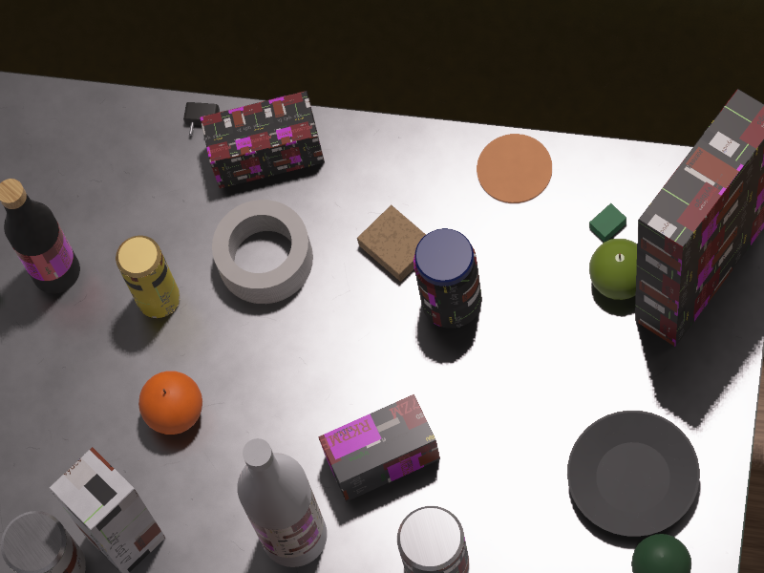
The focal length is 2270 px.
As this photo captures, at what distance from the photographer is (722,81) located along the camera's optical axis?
9.419 feet

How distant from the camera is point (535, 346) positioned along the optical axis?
8.729ft

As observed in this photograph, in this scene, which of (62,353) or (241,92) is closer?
(62,353)

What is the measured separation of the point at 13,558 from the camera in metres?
2.504

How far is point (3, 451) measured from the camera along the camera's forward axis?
105.18 inches

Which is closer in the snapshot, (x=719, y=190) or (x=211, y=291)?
(x=719, y=190)

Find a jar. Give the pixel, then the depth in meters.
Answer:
(448, 278), 2.550 meters

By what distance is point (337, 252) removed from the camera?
273.0cm

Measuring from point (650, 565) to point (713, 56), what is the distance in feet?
2.259

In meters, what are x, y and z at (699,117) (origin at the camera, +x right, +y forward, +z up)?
(0.417, 2.974, 0.221)

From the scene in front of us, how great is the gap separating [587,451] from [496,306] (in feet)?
0.704

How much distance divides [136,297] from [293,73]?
51.6 centimetres

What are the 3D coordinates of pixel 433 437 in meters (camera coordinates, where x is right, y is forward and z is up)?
(0.058, 2.555, -0.171)

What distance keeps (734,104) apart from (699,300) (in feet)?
0.902

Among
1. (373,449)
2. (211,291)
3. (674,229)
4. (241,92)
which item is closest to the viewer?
(674,229)

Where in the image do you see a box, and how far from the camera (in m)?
(380, 447), 2.557 m

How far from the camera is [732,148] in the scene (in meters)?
2.414

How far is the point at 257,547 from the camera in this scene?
8.522 ft

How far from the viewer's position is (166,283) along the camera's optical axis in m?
2.652
